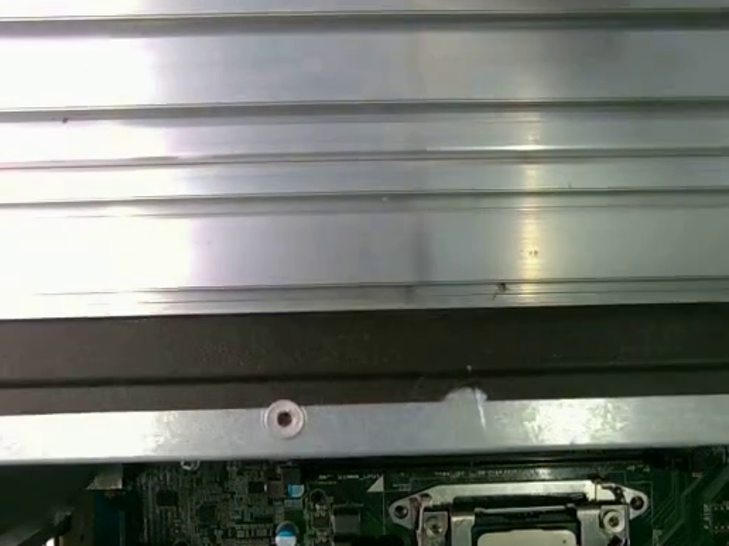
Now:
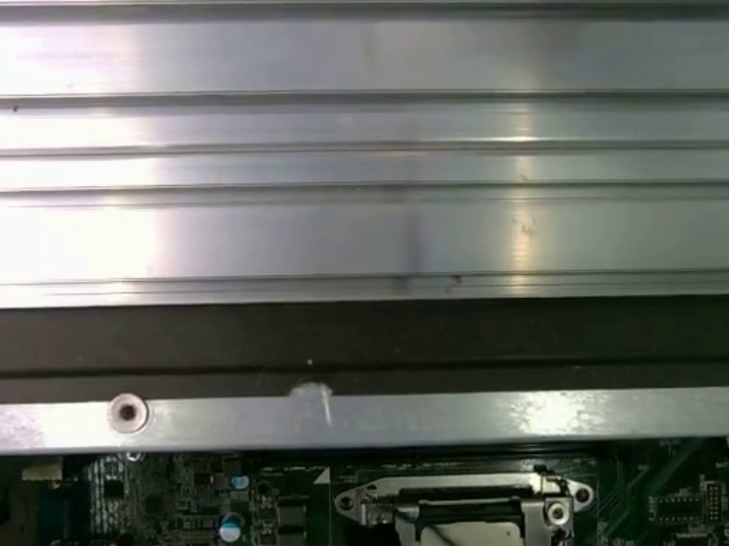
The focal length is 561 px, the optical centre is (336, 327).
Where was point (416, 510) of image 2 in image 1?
[471, 518]
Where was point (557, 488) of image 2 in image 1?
[612, 496]
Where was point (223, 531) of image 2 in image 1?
[279, 539]
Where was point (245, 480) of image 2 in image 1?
[301, 488]
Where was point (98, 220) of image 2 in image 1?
[147, 230]
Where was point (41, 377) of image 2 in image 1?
[199, 384]
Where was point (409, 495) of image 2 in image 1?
[463, 504]
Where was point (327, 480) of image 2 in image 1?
[380, 488]
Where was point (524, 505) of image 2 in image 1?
[580, 513]
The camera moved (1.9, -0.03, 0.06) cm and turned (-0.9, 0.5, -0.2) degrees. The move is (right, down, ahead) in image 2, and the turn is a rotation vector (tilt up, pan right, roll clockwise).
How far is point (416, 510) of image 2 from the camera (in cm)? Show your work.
Same point in image 1: (471, 518)
Lens distortion: small
With the camera's turn undone = (471, 518) rotated by (0.9, -0.5, 0.2) degrees = (464, 508)
Shift in x = 464 − 416 = 48 px
Pixels from centre = 464 − 336 = 128 px
Depth = (focal length × move right − pixels from centre × move ahead) / shift = (561 × 1.9 − 128 × 0.06) / 48 = (1065.9 − 7.68) / 48 = 1058.22 / 48 = 22.0 cm
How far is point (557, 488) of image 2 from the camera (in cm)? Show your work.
Same point in image 1: (612, 496)
Lens distortion: small
With the camera's turn undone = (612, 496) rotated by (0.9, -0.5, 0.2) degrees = (604, 487)
Shift in x = 604 − 557 = 47 px
Pixels from centre = 604 − 336 = 268 px
Depth = (focal length × move right − pixels from centre × move ahead) / shift = (561 × 1.9 − 268 × 0.06) / 47 = (1065.9 − 16.08) / 47 = 1049.82 / 47 = 22.3 cm
